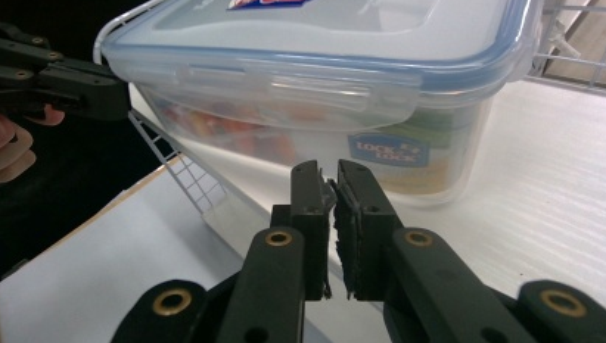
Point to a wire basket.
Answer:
(183, 181)

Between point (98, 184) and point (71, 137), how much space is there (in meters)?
0.202

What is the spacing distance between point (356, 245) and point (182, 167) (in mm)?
491

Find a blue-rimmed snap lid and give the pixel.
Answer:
(320, 81)

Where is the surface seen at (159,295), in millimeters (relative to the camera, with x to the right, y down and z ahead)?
(-25, 22, 56)

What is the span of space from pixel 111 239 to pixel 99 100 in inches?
12.91

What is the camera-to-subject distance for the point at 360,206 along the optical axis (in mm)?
79

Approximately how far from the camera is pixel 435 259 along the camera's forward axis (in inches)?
2.47

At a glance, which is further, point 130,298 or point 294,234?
point 130,298

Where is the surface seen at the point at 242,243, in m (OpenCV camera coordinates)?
(-0.070, 0.084, 0.372)

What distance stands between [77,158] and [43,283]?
845 millimetres

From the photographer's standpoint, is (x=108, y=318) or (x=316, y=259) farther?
(x=108, y=318)

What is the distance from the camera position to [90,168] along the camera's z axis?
1150mm

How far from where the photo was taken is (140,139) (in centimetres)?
122.4

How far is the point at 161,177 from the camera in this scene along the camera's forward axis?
515mm

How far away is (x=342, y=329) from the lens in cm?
28.5

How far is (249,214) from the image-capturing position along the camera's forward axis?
0.400m

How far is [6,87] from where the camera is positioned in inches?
7.16

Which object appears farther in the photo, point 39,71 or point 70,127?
point 70,127
